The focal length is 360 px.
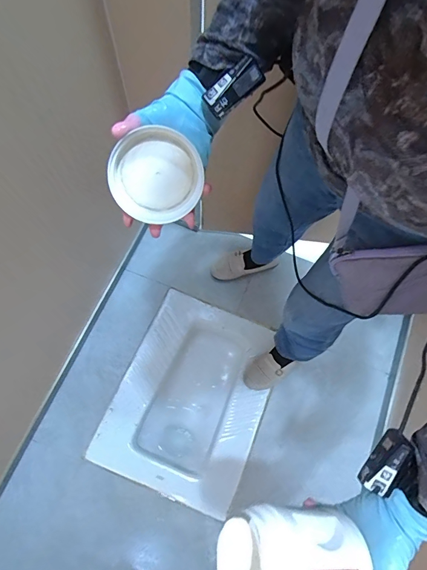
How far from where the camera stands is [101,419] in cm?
113.4

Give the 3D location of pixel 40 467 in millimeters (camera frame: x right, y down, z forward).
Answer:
(-507, 533, 1066)

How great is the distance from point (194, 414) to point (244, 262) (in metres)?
0.530

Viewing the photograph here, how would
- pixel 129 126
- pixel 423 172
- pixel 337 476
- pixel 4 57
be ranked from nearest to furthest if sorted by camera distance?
1. pixel 423 172
2. pixel 129 126
3. pixel 4 57
4. pixel 337 476

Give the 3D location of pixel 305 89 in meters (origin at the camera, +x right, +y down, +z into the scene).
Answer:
(0.078, -0.167, 0.311)

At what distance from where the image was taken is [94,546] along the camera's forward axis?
102.6cm

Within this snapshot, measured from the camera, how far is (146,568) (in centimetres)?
98.7

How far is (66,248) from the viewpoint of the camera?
1.020 meters

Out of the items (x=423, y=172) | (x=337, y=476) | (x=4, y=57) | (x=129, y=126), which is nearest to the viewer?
(x=423, y=172)

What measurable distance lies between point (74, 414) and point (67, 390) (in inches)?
3.11

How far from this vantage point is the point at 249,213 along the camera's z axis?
125.3 cm

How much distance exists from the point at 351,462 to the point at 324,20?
115.7 cm

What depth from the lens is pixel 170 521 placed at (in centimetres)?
103.5

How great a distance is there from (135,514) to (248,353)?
0.573 m

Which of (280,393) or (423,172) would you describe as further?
(280,393)

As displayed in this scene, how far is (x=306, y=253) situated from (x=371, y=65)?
1041 millimetres

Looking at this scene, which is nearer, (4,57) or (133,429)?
(4,57)

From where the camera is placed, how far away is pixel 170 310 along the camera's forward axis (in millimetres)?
1256

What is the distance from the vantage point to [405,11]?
21.0cm

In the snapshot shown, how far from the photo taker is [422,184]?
0.789 feet

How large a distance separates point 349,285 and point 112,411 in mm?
891

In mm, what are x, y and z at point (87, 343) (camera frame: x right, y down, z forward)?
(-412, 191, 1191)

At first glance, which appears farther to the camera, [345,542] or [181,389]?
[181,389]
